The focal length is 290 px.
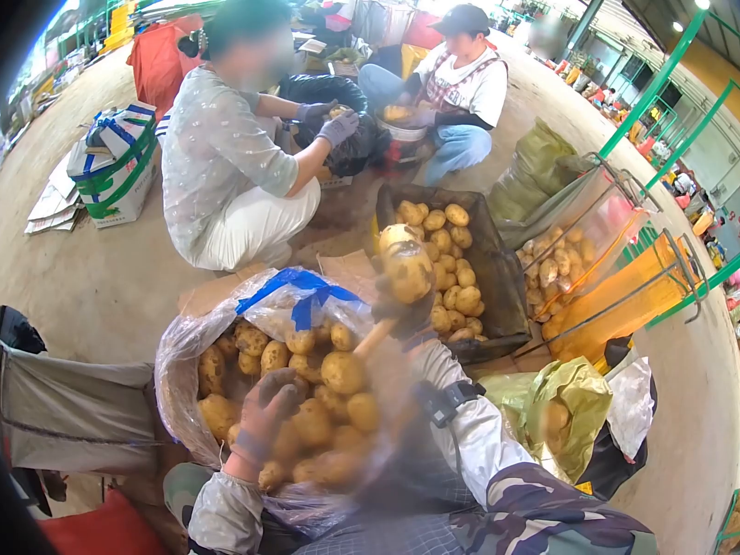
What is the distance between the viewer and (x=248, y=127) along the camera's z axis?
49.7 centimetres

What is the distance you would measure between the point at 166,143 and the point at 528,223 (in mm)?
1254

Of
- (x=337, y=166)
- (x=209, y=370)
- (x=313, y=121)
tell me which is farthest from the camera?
(x=337, y=166)

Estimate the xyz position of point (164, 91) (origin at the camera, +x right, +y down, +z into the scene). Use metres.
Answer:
(-1.327, -1.140, 1.132)

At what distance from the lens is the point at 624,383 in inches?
25.37

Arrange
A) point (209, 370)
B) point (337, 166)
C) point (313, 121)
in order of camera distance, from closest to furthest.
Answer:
point (209, 370) → point (313, 121) → point (337, 166)

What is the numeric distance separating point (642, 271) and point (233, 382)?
1.919 metres

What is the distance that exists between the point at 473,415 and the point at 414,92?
1385 mm

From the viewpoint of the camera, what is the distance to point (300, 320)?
522 mm

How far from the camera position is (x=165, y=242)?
35.61 inches

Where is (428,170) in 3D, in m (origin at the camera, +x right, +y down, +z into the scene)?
(0.266, -0.508, 1.262)

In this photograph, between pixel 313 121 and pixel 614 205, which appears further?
pixel 614 205

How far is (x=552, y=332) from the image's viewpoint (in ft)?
3.264

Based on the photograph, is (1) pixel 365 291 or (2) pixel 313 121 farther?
(2) pixel 313 121

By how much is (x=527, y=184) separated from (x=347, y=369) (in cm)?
106.3

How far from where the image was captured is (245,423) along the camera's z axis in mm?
336

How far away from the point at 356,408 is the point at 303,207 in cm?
48.0

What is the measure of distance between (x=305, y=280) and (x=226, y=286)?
321mm

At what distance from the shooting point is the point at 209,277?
3.093 feet

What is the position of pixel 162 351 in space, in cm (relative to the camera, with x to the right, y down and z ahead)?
(-44.1, 14.9, 46.7)

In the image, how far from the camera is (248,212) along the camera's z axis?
68.9 centimetres

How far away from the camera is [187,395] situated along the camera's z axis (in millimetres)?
450
